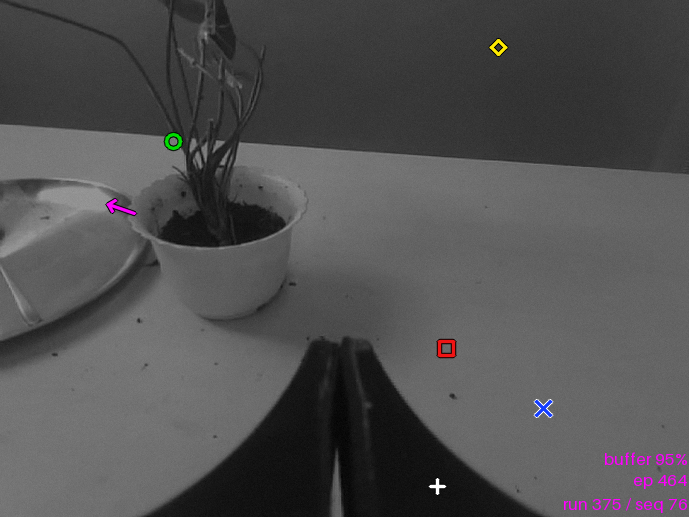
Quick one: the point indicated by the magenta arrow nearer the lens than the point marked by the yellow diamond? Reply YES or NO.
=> YES
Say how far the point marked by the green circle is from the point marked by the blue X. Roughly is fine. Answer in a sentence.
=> The straight-line distance between the point marked by the green circle and the point marked by the blue X is 54 cm.
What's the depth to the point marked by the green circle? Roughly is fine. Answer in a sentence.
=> In camera coordinates, the point marked by the green circle has a depth of 68 cm.
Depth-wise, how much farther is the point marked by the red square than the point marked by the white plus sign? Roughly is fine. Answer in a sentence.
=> The camera's distance to the point marked by the red square is greater than its distance to the point marked by the white plus sign by 31 cm.
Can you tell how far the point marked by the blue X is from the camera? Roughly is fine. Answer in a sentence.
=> The point marked by the blue X sits 34 cm from the camera.
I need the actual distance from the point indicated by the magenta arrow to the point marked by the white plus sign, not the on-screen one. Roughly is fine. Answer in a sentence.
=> The point indicated by the magenta arrow and the point marked by the white plus sign are 52 cm apart.
